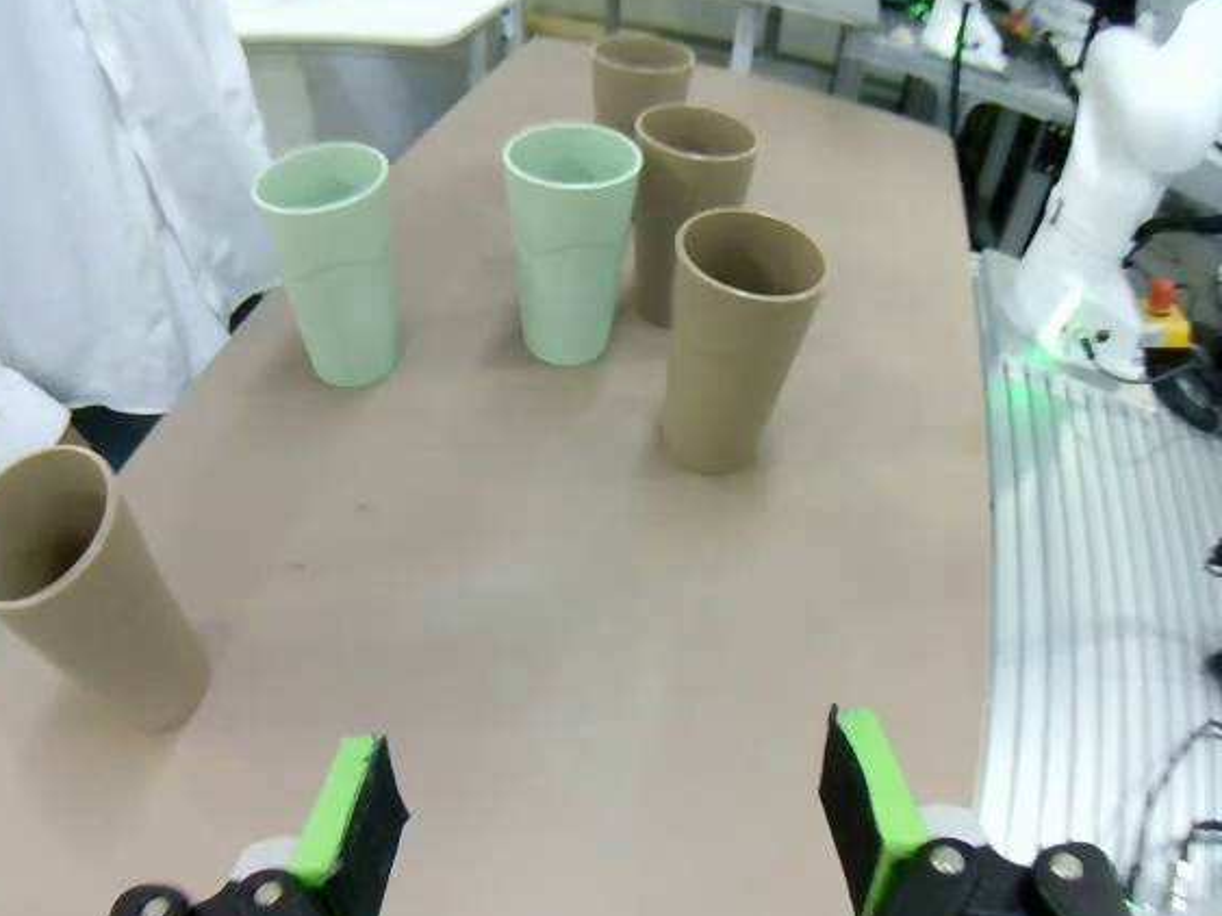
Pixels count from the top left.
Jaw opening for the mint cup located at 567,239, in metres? Around 0.073 metres
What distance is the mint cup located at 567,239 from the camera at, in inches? Around 18.9 inches
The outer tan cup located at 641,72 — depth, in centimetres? Around 56.6 centimetres
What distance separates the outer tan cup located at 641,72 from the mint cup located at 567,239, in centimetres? Around 21.1 centimetres
